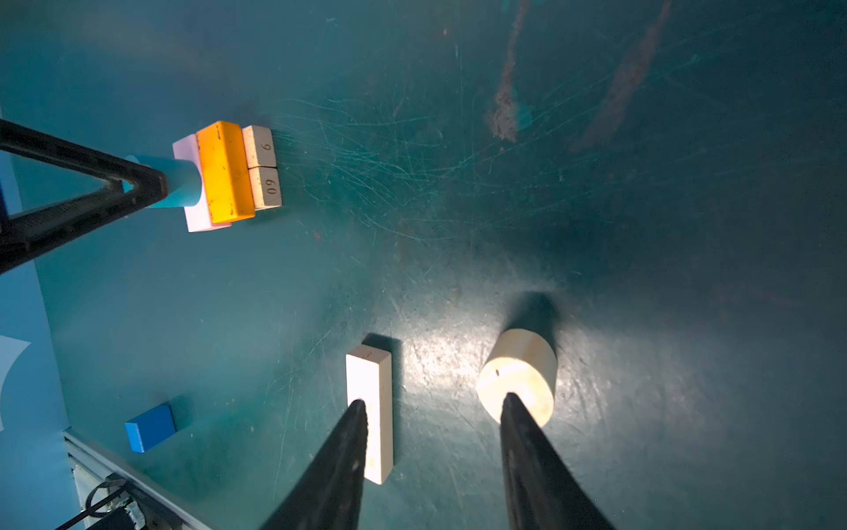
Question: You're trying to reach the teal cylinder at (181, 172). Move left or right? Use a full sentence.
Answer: The lateral correction needed for the teal cylinder at (181, 172) is to the left.

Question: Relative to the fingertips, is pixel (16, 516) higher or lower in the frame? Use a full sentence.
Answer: In the frame, pixel (16, 516) appears lower than the fingertips.

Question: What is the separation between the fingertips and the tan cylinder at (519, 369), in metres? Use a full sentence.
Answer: Measured from the fingertips, the tan cylinder at (519, 369) is 0.044 m away.

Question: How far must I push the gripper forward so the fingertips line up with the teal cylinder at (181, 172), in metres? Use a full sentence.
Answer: For the fingertips to be even with the teal cylinder at (181, 172), the arm must advance 0.131 m.

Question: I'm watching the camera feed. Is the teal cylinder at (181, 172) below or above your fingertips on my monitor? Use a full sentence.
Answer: In the shot, the teal cylinder at (181, 172) is above the fingertips.

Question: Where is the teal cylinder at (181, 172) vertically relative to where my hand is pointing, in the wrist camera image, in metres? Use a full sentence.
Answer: In the gripper frame, the vertical correction needed to align with the teal cylinder at (181, 172) is 0.039 m up.

